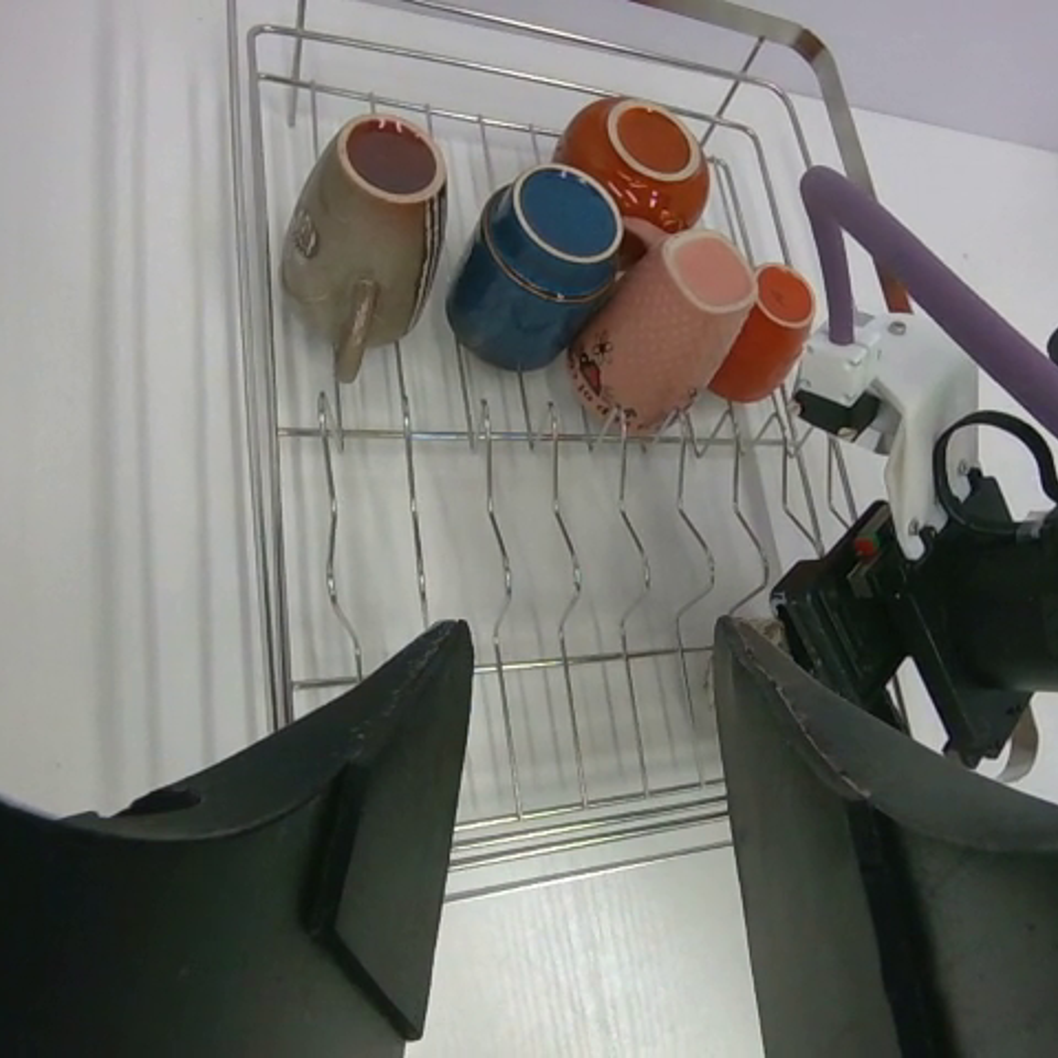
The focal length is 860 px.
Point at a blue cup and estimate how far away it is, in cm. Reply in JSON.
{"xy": [536, 274], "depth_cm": 36.0}
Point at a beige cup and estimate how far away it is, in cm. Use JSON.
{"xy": [364, 232], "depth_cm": 33.2}
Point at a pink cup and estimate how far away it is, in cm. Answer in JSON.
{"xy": [657, 342], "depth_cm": 37.9}
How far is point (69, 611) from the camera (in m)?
0.33
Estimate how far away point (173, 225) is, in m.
0.40
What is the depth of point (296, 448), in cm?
37.8
